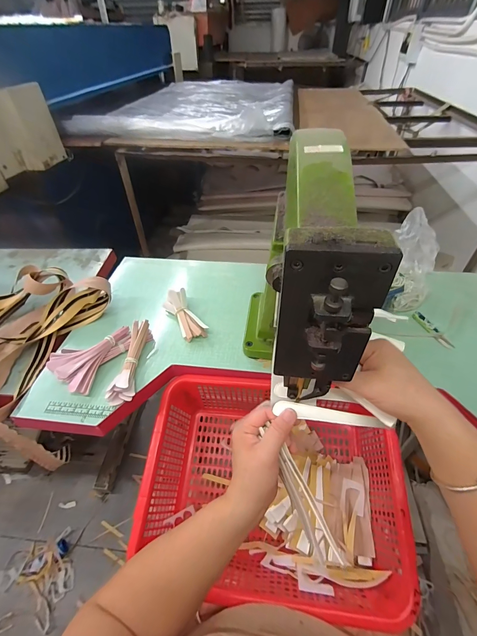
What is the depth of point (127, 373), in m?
0.545
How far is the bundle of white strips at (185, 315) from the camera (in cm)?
65.7
